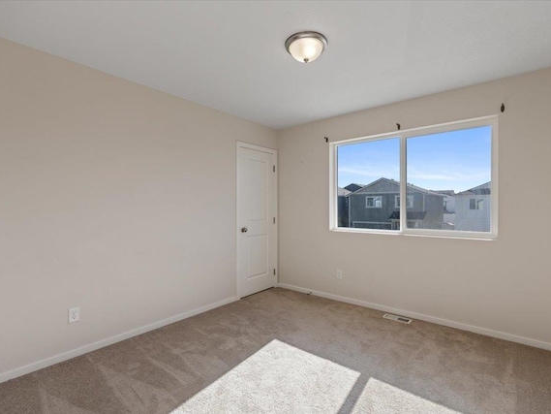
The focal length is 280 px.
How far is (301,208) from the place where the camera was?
428 centimetres

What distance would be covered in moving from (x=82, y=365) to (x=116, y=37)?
2.58m

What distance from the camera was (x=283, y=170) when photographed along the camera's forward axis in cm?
451

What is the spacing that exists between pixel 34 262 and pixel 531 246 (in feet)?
14.0

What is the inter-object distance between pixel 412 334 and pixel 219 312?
2.16 m

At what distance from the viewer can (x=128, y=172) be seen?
284 centimetres

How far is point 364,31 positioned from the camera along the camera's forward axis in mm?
1999

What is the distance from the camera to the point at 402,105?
3.31 meters

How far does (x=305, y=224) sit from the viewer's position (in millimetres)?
4242

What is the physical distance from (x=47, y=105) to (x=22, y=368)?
207 centimetres

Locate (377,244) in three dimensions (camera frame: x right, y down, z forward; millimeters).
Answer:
(1287, 478, 3527)

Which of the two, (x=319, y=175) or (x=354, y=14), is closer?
(x=354, y=14)

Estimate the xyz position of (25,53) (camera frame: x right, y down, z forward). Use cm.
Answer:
(-194, -119, 226)

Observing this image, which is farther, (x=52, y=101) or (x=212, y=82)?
(x=212, y=82)

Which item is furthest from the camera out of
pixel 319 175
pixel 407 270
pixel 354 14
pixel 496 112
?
pixel 319 175

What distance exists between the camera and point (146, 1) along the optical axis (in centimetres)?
175

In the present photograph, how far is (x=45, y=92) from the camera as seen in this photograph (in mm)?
2357

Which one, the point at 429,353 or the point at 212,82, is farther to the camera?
the point at 212,82

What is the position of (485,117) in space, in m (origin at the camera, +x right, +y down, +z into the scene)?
(2.12, -0.90, 2.79)

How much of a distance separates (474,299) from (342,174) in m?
2.12

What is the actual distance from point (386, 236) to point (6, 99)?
3.80 metres

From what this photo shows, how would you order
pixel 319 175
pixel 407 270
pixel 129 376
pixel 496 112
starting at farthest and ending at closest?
pixel 319 175, pixel 407 270, pixel 496 112, pixel 129 376

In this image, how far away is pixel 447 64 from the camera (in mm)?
2428
